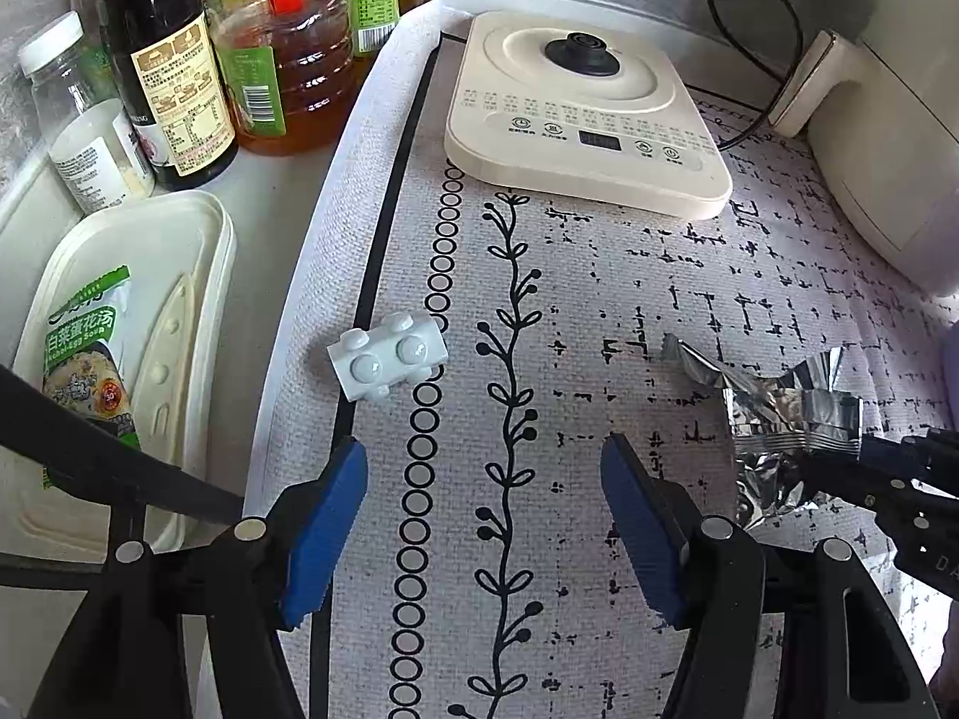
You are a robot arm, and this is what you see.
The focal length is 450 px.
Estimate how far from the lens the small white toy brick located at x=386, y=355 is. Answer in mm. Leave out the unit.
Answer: 158
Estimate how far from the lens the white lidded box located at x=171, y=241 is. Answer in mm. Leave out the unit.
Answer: 180
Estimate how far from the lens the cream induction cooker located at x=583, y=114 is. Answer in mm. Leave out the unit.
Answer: 240
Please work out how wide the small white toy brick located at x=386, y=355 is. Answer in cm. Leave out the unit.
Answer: 2.3
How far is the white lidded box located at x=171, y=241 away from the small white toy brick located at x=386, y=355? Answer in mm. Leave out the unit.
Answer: 134
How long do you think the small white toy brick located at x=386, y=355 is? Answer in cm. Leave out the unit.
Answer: 4.1
